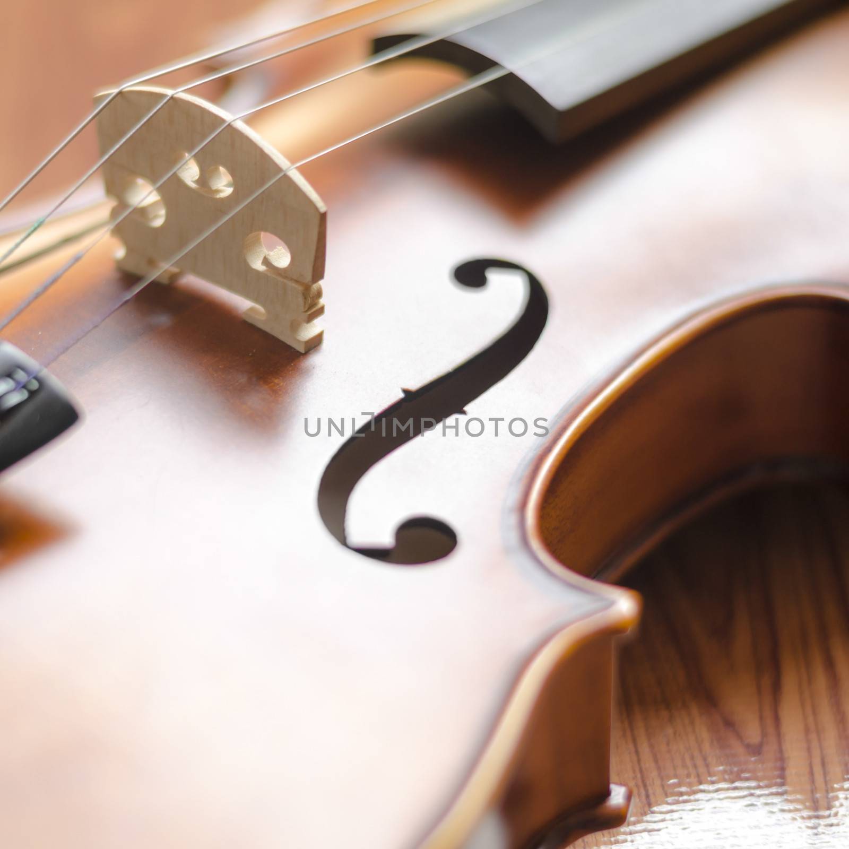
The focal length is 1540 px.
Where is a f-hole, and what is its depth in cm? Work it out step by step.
Pixel: (431, 409)
Opposite edges: (349, 547), (530, 271)
Span in pixels = √((530 - 349)² + (547 - 271)²) = 330 px
Actual span ≈ 4.6 cm
Depth = focal length · actual span / span in pixels = 1540 · 4.6 / 330 = 21.5 cm
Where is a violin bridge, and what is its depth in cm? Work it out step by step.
Pixel: (213, 199)
Opposite edges: (98, 94), (320, 313)
Span in pixels = √((320 - 98)² + (313 - 94)²) = 312 px
Actual span ≈ 4.4 cm
Depth = focal length · actual span / span in pixels = 1540 · 4.4 / 312 = 21.7 cm
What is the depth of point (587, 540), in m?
0.232
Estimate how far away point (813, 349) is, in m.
0.248
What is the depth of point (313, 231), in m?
0.208
